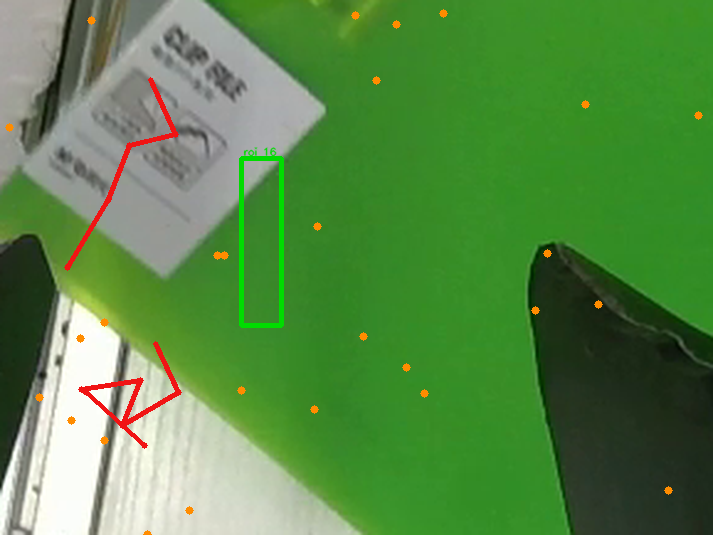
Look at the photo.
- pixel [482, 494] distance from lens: 30.7 centimetres.
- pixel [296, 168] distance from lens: 24.6 centimetres.
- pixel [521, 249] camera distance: 29.5 centimetres.
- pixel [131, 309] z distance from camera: 24.4 centimetres.
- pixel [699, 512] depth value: 8.8 centimetres.
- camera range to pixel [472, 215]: 28.4 centimetres.
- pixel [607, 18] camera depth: 27.4 centimetres.
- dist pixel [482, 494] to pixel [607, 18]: 14.8 centimetres.
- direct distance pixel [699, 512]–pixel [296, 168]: 17.0 centimetres.
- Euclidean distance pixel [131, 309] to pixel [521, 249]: 11.9 centimetres.
